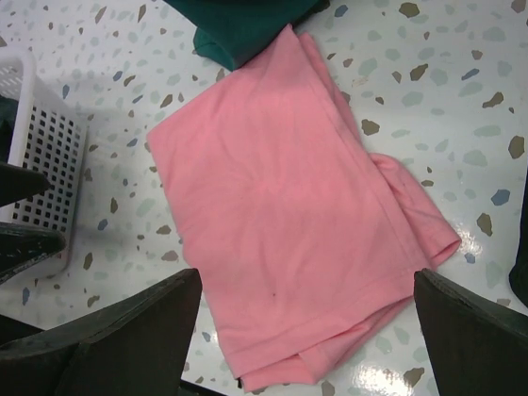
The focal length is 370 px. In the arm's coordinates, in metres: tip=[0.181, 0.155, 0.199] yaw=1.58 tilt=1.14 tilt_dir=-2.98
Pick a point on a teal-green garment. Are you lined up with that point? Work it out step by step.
Teal-green garment: at (237, 28)
Where the gripper would land if lowered straight down: (372, 300)
Offset right in the image ≈ -0.111 m
Offset up in the image ≈ 0.253 m
Image right, in the arm's axes = (cos(yaw), sin(yaw)) = (cos(1.58), sin(1.58)) = (-0.009, 1.000)
Image up, in the arm's axes = (-sin(yaw), cos(yaw)) = (-1.000, -0.009)
Move = offset right · image right + offset up · image up = -0.111 · (-0.009, 1.000) + 0.253 · (-1.000, -0.009) = (-0.252, -0.113) m
New position = tip + move = (0.181, 0.155) + (-0.252, -0.113) = (-0.071, 0.042) m
Length of the move = √((-0.252)² + (-0.113)²) = 0.276 m
Lined up (within 0.02 m)? 0.276 ≥ 0.02, so no
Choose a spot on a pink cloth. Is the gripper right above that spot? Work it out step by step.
Pink cloth: at (307, 231)
Where the gripper would land if lowered straight down: (372, 300)
Offset right in the image ≈ -0.057 m
Offset up in the image ≈ 0.063 m
Image right, in the arm's axes = (cos(yaw), sin(yaw)) = (cos(1.58), sin(1.58)) = (-0.009, 1.000)
Image up, in the arm's axes = (-sin(yaw), cos(yaw)) = (-1.000, -0.009)
Move = offset right · image right + offset up · image up = -0.057 · (-0.009, 1.000) + 0.063 · (-1.000, -0.009) = (-0.062, -0.058) m
New position = tip + move = (0.181, 0.155) + (-0.062, -0.058) = (0.119, 0.097) m
Length of the move = √((-0.062)² + (-0.058)²) = 0.085 m
Lined up (within 0.02 m)? 0.085 ≥ 0.02, so no
